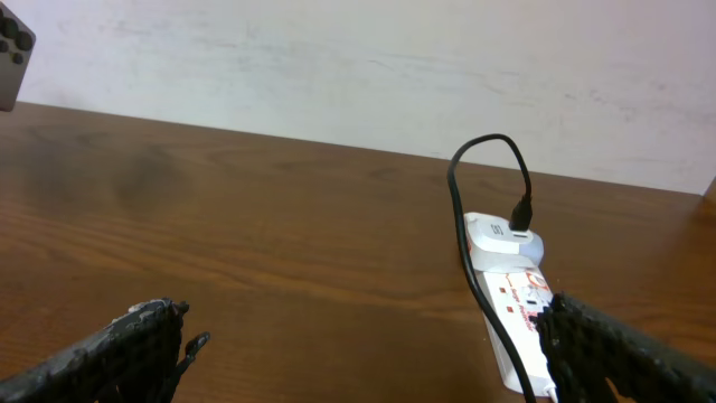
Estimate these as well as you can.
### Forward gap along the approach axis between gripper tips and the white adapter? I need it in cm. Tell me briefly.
21.2 cm more.

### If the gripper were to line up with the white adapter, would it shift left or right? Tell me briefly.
Right, as far as I can tell.

